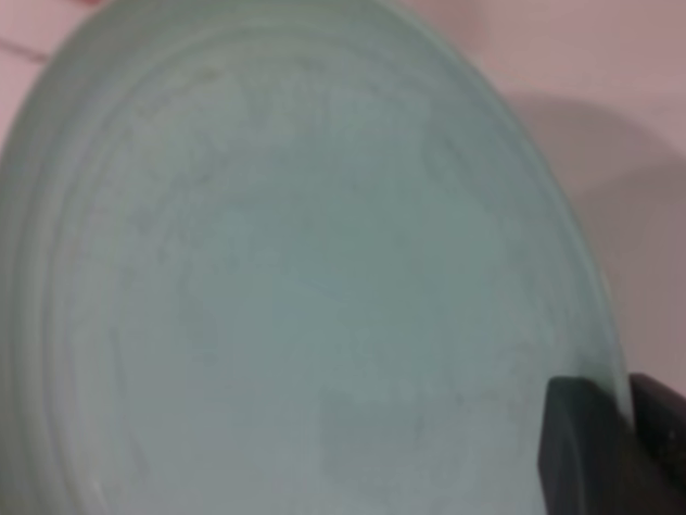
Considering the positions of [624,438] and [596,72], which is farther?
[596,72]

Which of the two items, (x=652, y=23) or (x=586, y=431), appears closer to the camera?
(x=586, y=431)

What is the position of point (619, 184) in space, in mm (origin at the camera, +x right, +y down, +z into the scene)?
(92, -24, 222)

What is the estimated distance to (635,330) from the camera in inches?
8.42

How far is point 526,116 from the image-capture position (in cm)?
24.5

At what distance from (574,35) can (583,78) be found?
1.7 centimetres

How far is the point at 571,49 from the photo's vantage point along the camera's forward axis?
237 mm

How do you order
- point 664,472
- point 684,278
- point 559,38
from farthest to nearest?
1. point 559,38
2. point 684,278
3. point 664,472

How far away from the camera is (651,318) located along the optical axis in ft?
0.69

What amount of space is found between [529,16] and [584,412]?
18.3cm

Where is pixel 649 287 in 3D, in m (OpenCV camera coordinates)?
(0.097, 0.010, 0.212)

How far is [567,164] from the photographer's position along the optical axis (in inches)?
9.20

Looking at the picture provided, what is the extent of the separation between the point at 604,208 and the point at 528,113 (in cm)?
4.6

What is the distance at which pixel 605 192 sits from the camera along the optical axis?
224 mm

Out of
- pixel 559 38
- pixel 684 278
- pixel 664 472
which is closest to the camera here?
pixel 664 472

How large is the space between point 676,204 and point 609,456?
0.14m

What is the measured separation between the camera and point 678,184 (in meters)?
0.21

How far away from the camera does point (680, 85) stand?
0.698 ft

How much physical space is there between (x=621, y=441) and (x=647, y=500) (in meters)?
0.01

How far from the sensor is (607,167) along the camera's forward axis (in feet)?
0.74

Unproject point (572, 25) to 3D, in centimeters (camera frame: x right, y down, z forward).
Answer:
(8.1, -8.2, 23.8)
